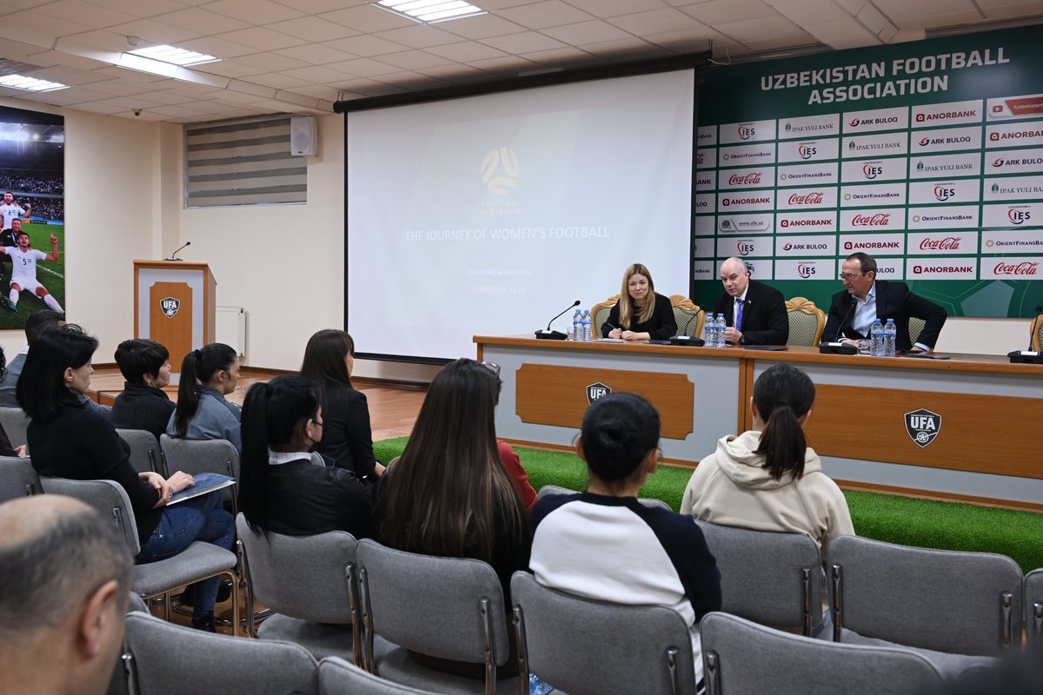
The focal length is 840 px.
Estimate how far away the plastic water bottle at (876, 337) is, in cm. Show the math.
Edges: (877, 318), (877, 356)
Actual size ≈ 17.4 cm
Apparent size = 356 - 318 = 38 px
Distance from the camera = focal length · actual size / apparent size = 840 · 17.4 / 38 = 384.6 cm
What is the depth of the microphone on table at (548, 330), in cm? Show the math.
Edges: (536, 338), (580, 301)
Actual size ≈ 32.4 cm
Apparent size = √((580 - 536)² + (338 - 301)²) = 57 px
Distance from the camera = focal length · actual size / apparent size = 840 · 32.4 / 57 = 477.5 cm
